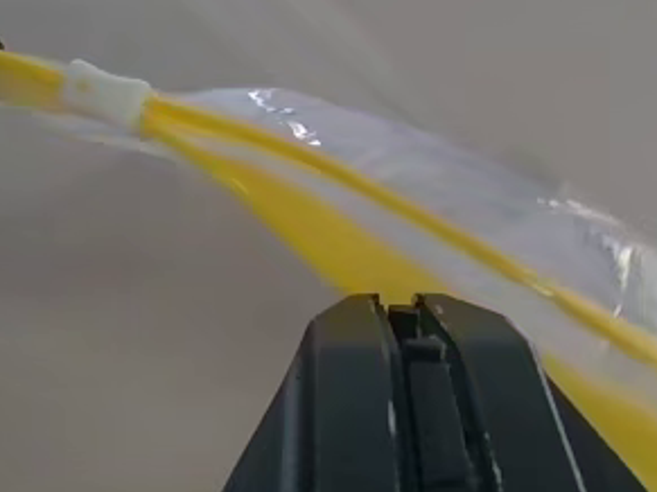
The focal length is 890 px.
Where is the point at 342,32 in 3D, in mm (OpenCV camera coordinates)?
(5, -79, 331)

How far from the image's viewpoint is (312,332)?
79 millimetres

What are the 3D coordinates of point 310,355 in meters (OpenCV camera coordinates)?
(-0.002, 0.009, 0.075)

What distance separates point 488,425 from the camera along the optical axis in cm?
6.7

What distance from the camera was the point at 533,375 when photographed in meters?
0.07

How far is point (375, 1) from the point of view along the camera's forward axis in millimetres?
356

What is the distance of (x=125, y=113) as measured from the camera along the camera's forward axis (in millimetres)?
139

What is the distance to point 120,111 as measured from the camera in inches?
5.47

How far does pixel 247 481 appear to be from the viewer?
67mm

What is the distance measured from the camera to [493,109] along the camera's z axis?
32.3 centimetres

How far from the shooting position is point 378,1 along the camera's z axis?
0.36 meters
